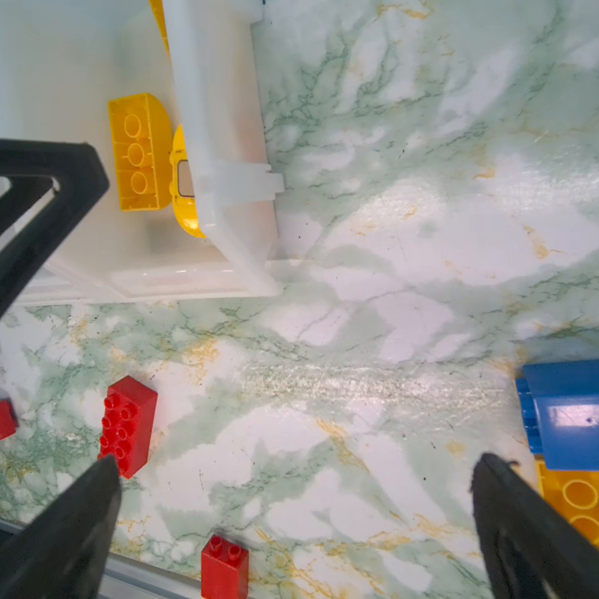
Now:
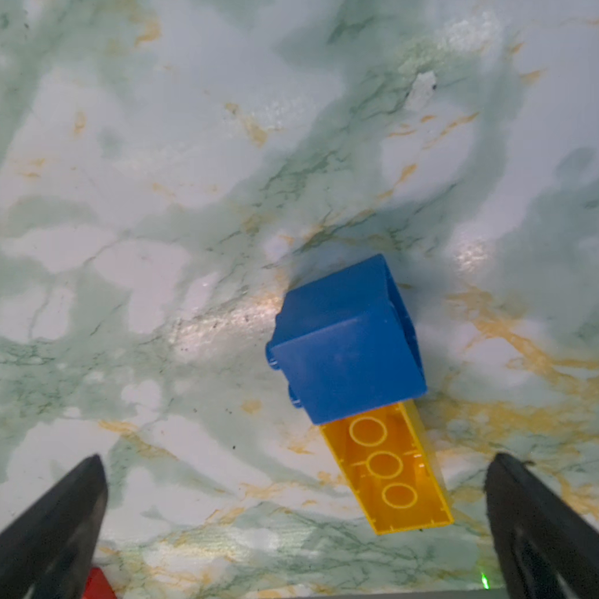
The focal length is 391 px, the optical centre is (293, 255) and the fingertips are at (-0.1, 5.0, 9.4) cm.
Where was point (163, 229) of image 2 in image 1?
[440, 292]
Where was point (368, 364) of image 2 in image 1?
out of view
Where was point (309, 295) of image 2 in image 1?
[552, 370]
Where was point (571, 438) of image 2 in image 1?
out of view
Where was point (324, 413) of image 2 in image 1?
[558, 461]
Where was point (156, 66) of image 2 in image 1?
[482, 193]
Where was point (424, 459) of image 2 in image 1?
out of view
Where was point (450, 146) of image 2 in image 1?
out of view
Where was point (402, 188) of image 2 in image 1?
out of view
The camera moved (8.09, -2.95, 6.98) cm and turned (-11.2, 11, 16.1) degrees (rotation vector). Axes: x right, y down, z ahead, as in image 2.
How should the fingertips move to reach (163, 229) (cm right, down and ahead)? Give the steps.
Match in image 1: (440, 292)
Lens distortion: small
Corrected for the turn = (440, 292) rotated by (11.2, -11, -16.1) degrees = (355, 186)
Shift in x = 355 - 163 = 192 px
Pixels from centre = 355 - 293 = 62 px
Depth = (focal length × move right - pixels from centre × move ahead) / shift = (391 × 8.09 - 62 × 6.98) / 192 = (3163.19 - 432.76) / 192 = 2730.43 / 192 = 14.2 cm
Right of the camera = (x - centre x) × depth / focal length = (163 - 293) × 14.2 / 391 = -4.7 cm
Down from the camera = (y - centre y) × depth / focal length = (229 - 255) × 14.2 / 391 = -0.9 cm
Offset = (right, down, depth) - fingertips = (-4.7, -0.9, 14.2) - (-0.1, 5.0, 9.4) = (-4.6, -5.9, 4.8) cm
Would the fingertips close on that exact spot? no
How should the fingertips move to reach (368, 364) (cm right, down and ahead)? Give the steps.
Match in image 1: out of view, so can't triangulate
Depth ≈ 11.4 cm
Right of the camera ≈ 2.2 cm
Down from the camera ≈ 3.0 cm
Offset = (right, down, depth) - fingertips = (2.2, 3.0, 11.4) - (-0.1, 5.0, 9.4) = (2.3, -2.0, 2.0) cm
Would the fingertips close on that exact spot? no
